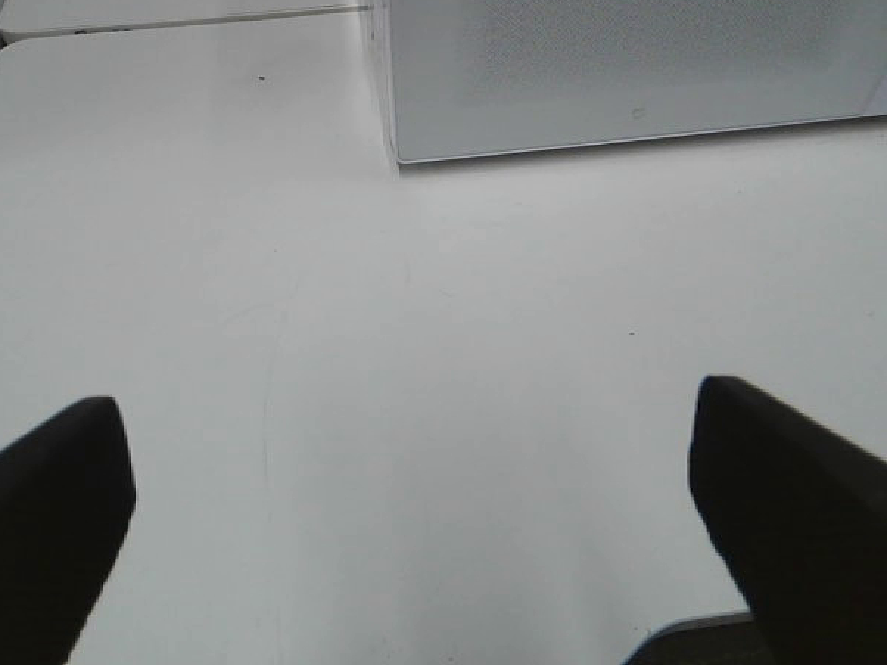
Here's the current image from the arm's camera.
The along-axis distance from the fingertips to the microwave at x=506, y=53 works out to 15.0 inches.
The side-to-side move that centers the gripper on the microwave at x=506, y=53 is 2.5 inches to the right.
